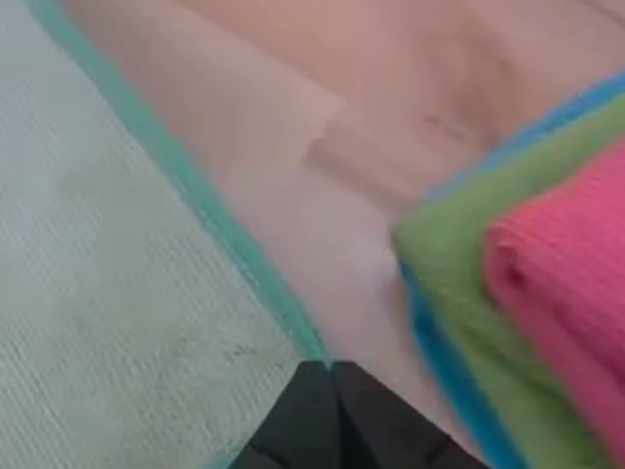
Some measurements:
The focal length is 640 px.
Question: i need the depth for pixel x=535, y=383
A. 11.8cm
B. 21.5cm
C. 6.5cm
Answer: A. 11.8cm

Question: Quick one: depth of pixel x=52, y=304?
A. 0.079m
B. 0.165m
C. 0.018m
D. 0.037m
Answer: B. 0.165m

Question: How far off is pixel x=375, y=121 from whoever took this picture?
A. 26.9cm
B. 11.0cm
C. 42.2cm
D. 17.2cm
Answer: D. 17.2cm

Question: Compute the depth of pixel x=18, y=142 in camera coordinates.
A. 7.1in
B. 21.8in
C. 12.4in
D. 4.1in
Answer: A. 7.1in

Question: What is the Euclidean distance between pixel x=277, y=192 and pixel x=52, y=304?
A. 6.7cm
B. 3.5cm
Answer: A. 6.7cm

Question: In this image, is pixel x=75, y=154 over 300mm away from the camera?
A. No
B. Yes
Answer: A. No

